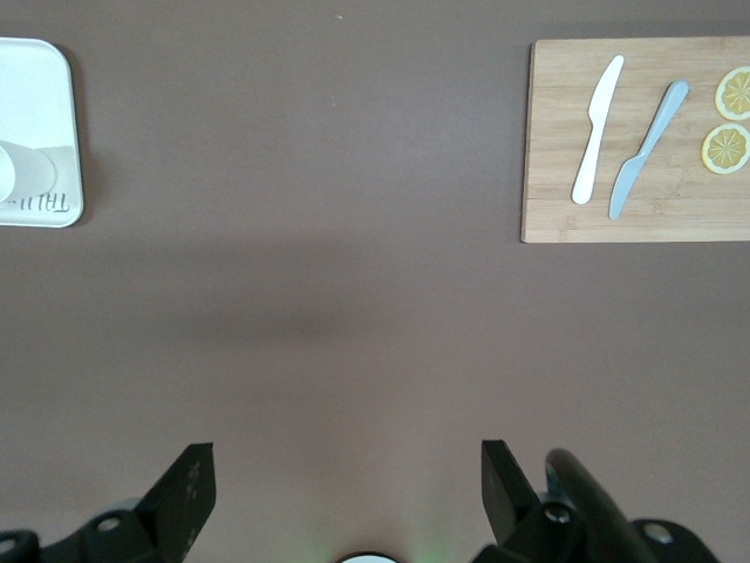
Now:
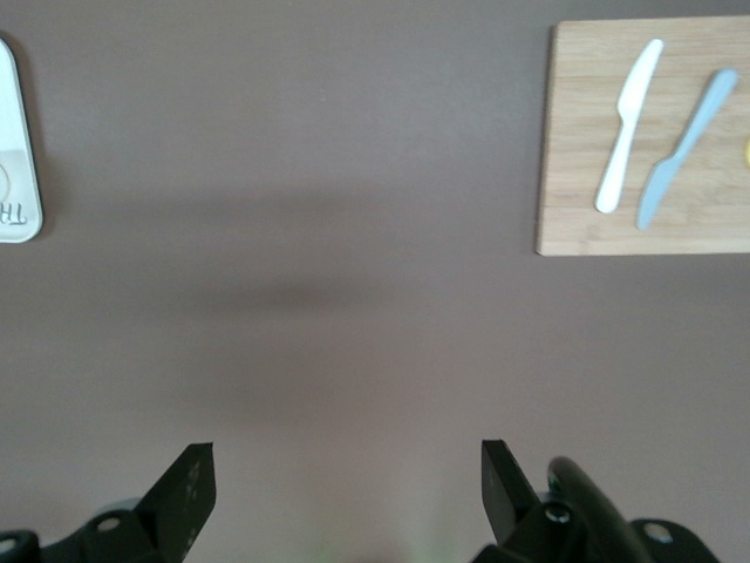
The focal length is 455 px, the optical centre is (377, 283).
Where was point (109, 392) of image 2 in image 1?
[132, 368]
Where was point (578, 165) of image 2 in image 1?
[555, 163]
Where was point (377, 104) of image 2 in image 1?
[381, 109]
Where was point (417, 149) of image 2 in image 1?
[415, 148]
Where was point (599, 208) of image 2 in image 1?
[575, 200]
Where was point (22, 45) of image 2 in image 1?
[76, 55]
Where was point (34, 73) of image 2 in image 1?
[85, 80]
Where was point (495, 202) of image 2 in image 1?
[483, 195]
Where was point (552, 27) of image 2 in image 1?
[531, 45]
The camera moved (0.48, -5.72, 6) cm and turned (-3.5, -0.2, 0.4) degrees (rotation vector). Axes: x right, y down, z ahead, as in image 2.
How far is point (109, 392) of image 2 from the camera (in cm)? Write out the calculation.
In image 1: (132, 368)
Lens distortion: small
Without the rotation = (132, 368) rotated by (3.5, 0.2, -0.4) degrees = (137, 341)
Disparity in y = 341 − 392 = -51 px
Pixels from centre = 341 − 283 = 58 px
Depth = (focal length × move down − pixels from centre × move ahead) / disparity = (455 × (-5.72) − 58 × 6) / (-51) = (-2602.6 − 348) / (-51) = -2950.6 / (-51) = 57.9 cm
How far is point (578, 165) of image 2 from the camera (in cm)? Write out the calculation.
In image 1: (555, 163)
Lens distortion: small
Without the rotation = (555, 163) rotated by (3.5, 0.2, -0.4) degrees = (559, 131)
Disparity in y = 131 − 165 = -34 px
Pixels from centre = 131 − 283 = -152 px
Depth = (focal length × move down − pixels from centre × move ahead) / disparity = (455 × (-5.72) − (-152) × 6) / (-34) = (-2602.6 − (-912)) / (-34) = -1690.6 / (-34) = 49.7 cm
